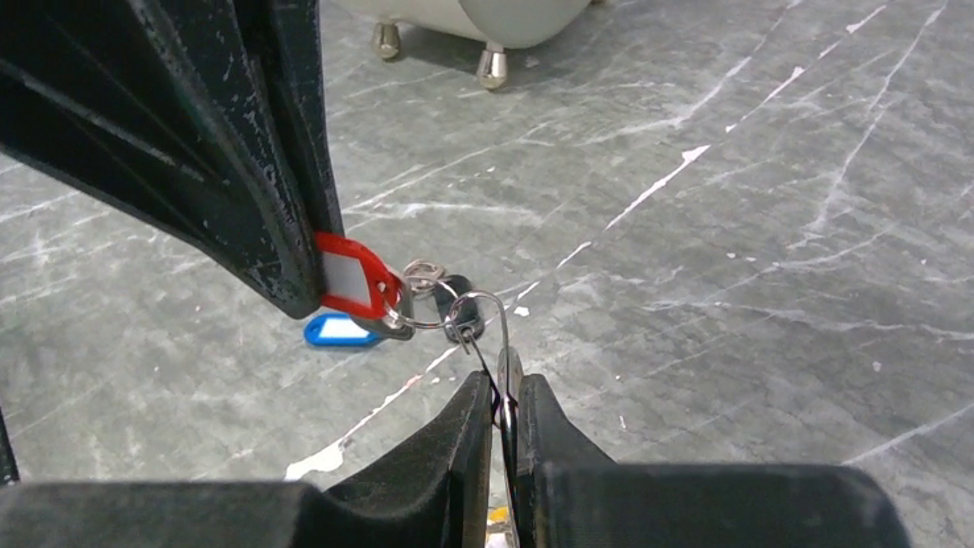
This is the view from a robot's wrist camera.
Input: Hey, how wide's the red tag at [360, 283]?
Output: 1.9 centimetres
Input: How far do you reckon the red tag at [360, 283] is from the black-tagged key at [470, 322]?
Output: 18.1 centimetres
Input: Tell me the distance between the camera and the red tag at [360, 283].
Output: 13.3 centimetres
